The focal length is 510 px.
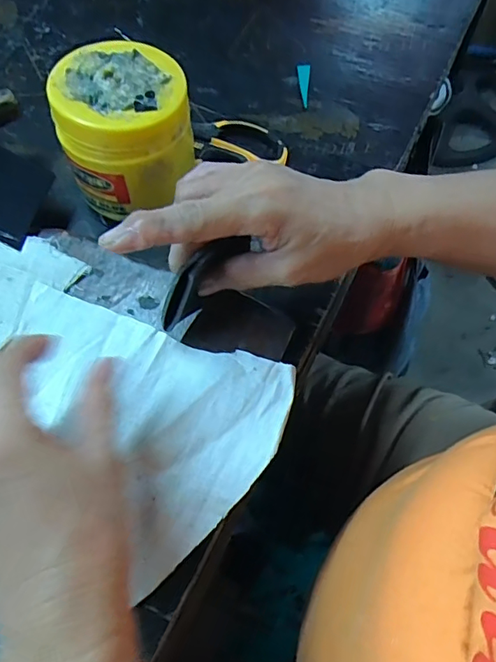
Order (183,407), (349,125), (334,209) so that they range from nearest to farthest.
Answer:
(334,209), (183,407), (349,125)

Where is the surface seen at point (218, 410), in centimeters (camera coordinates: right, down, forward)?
(-1.8, 4.8, 30.6)

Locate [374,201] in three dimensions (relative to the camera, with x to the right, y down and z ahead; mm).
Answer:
(73, -74, 292)

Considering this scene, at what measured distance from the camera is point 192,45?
1.693ft

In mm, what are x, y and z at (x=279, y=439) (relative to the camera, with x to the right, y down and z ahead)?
(19, 64, 302)

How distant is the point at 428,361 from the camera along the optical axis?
1.131 meters

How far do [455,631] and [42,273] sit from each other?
1.056ft

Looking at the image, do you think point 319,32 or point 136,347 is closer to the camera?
point 136,347

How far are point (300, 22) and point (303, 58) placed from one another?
6.0cm

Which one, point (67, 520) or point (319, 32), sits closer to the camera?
point (67, 520)

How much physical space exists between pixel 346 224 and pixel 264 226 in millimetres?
47

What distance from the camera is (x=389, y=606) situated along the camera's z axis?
0.839 feet

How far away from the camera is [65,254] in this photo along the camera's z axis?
1.202 feet

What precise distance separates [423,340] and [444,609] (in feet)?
3.111

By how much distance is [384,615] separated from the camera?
0.843ft

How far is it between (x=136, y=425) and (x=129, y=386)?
27 mm

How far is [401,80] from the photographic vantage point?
0.492m

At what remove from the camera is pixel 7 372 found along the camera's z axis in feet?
0.768

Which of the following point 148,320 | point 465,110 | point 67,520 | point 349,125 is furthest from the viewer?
point 465,110

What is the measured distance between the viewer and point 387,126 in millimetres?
462

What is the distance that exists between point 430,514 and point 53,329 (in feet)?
0.837

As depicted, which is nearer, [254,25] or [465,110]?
[254,25]

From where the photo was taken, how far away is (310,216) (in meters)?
0.266
